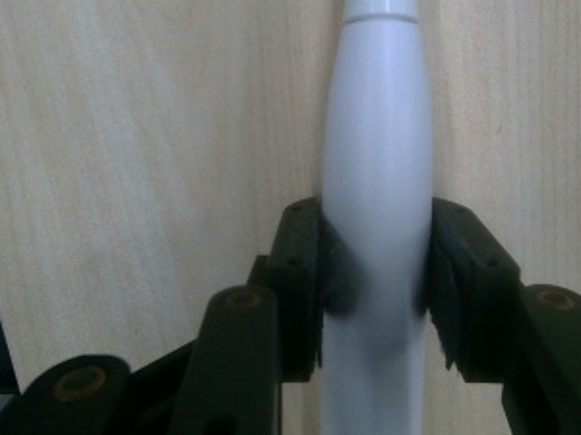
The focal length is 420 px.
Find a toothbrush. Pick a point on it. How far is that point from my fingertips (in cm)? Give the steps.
Where the fingertips would meet: at (367, 227), depth: about 11.2 cm
Toothbrush: at (376, 198), depth: about 8.1 cm
Forward = object depth - fingertip depth = 8.1 - 11.2 = -3.1 cm
Right of the fingertips: about -0.1 cm
Down from the fingertips: about -0.7 cm
Total distance = sqrt(forward^2 + right^2 + down^2) = sqrt((-3.1)^2 + (-0.1)^2 + (-0.7)^2) = 3.2 cm
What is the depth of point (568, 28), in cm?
10.2
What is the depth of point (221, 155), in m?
0.108
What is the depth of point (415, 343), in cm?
9.0
